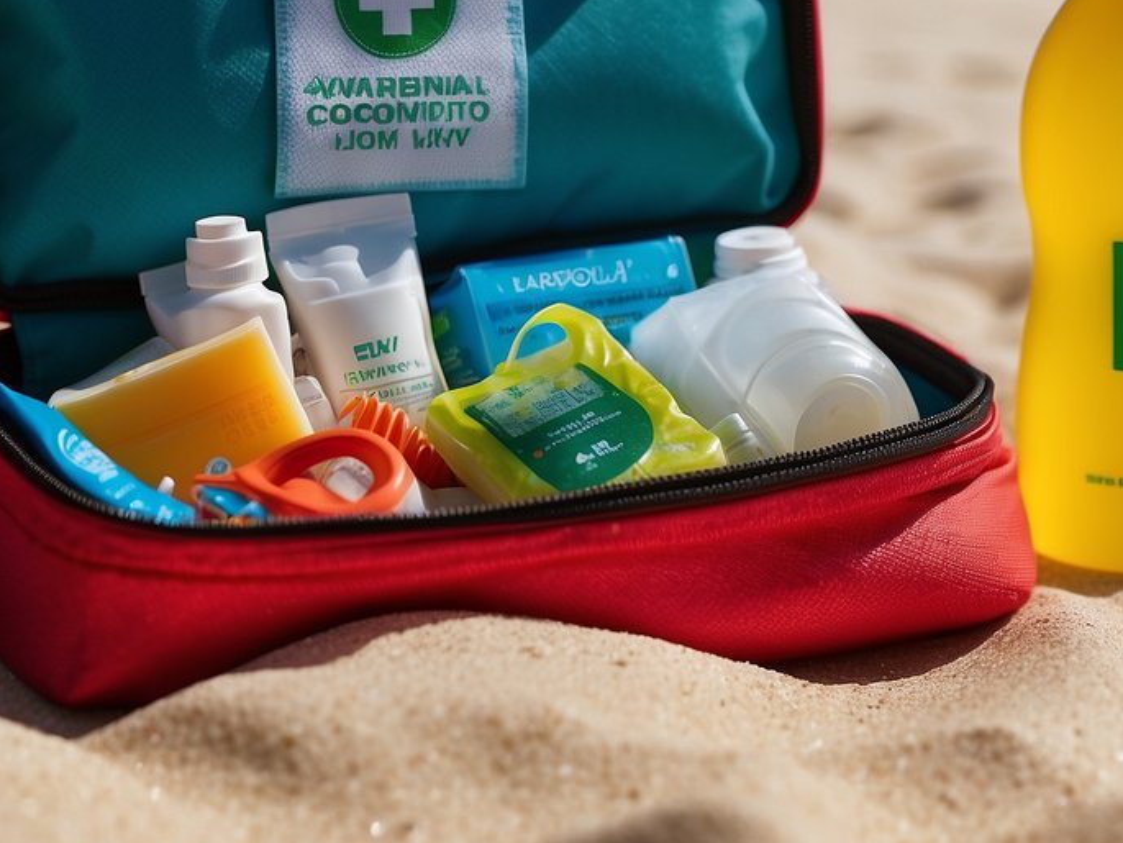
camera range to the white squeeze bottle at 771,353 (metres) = 0.757
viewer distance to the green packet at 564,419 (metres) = 0.728
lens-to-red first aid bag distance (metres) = 0.791
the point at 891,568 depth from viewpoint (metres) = 0.715
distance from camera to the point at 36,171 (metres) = 0.778
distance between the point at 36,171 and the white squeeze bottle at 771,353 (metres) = 0.209
